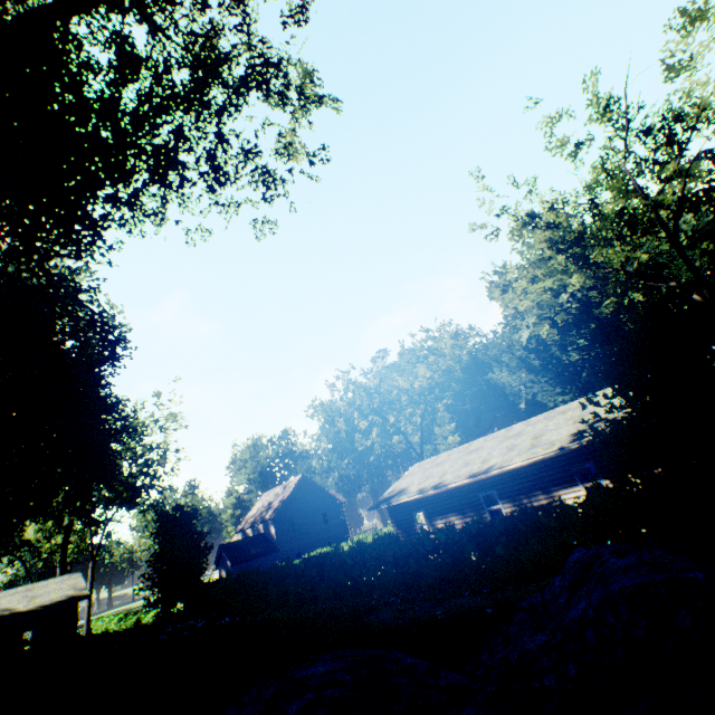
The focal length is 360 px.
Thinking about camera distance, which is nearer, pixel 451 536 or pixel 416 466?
pixel 451 536

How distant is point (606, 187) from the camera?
24.6m

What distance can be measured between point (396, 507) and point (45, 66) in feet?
83.6

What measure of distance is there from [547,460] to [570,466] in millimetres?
955

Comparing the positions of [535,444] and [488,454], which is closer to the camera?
[535,444]

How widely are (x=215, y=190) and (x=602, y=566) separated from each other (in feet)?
48.0

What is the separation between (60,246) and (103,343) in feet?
28.9

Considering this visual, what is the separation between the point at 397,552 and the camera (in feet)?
36.6

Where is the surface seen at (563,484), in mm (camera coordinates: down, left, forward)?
(5841, -9495, 16469)

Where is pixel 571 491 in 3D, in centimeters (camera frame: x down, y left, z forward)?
(606, -971, 1622)

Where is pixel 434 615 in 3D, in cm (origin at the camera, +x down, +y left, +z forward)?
(345, -102, 479)

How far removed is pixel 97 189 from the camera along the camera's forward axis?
16.2 metres

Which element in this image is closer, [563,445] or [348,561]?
[348,561]

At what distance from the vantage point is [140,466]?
4025 centimetres

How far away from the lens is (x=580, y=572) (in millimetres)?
3920

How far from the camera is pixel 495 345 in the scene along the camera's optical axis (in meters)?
58.4

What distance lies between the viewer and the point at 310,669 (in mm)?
2703

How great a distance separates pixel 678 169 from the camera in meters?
22.2

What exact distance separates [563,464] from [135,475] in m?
45.5

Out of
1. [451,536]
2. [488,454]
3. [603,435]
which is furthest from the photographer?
[488,454]

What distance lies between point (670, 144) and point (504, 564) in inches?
1081

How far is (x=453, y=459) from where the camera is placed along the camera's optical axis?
77.6 feet

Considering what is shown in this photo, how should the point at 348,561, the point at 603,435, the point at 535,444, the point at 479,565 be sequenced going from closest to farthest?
the point at 603,435 → the point at 479,565 → the point at 348,561 → the point at 535,444
